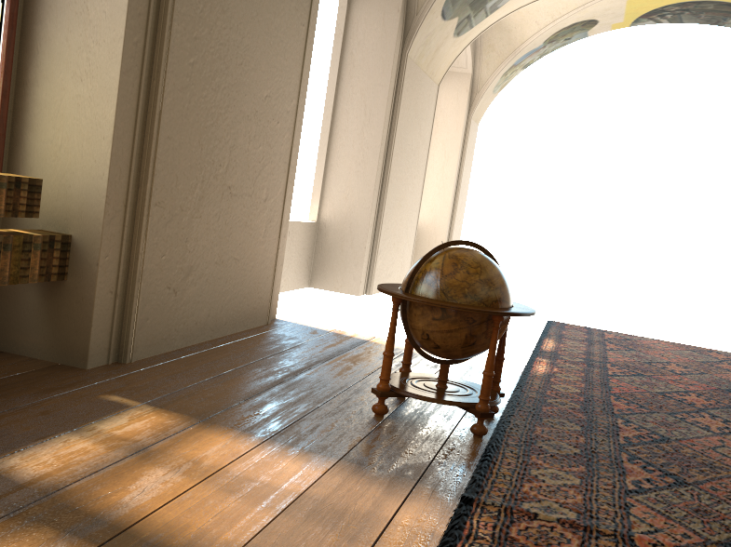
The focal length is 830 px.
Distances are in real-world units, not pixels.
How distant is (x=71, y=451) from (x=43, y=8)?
11.9 ft

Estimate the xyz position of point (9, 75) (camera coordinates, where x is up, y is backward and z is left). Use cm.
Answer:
(150, -640, 271)

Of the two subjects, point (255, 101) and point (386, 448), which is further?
point (255, 101)

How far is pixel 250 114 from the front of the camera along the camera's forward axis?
27.8 ft

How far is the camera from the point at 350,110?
14.0m

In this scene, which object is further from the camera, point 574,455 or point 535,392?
point 535,392

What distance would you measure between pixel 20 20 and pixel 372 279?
8677mm

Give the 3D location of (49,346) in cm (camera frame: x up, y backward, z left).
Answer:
(-58, -661, 250)

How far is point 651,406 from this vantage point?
8219 mm

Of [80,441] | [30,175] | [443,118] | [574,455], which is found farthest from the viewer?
[443,118]

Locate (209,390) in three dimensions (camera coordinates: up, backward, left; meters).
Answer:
(-0.91, -6.44, 1.21)

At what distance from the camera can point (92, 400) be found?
225 inches

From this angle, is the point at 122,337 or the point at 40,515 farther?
the point at 122,337

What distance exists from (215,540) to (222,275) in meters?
4.87

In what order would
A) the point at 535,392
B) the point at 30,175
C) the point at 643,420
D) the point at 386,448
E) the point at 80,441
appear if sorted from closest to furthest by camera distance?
the point at 80,441 < the point at 386,448 < the point at 30,175 < the point at 643,420 < the point at 535,392

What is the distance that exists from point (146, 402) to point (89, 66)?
261 centimetres

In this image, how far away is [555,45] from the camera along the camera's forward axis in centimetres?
2201

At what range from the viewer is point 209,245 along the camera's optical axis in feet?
26.5

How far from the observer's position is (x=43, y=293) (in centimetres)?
660

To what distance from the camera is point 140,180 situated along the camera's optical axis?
678 centimetres

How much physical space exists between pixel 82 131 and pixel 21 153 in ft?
1.85

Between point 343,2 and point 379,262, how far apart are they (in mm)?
4456

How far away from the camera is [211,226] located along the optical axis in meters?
8.05
